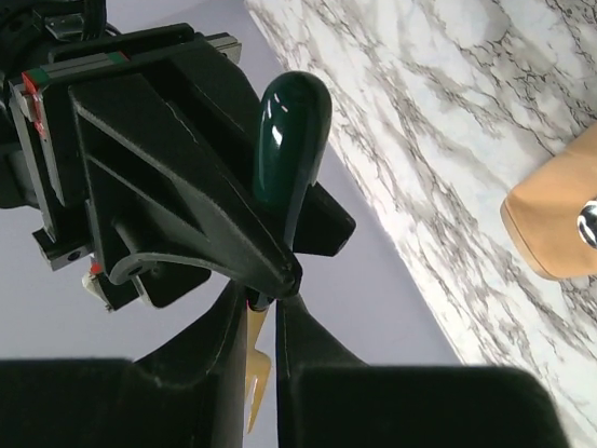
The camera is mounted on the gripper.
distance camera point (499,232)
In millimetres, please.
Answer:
About 405 mm.
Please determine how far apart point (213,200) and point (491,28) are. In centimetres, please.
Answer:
It's about 28.5 cm.
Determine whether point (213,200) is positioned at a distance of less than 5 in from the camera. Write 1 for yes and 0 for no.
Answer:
1
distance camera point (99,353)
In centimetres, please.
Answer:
Its depth is about 58.7 cm.
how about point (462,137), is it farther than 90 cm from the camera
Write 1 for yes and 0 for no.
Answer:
0
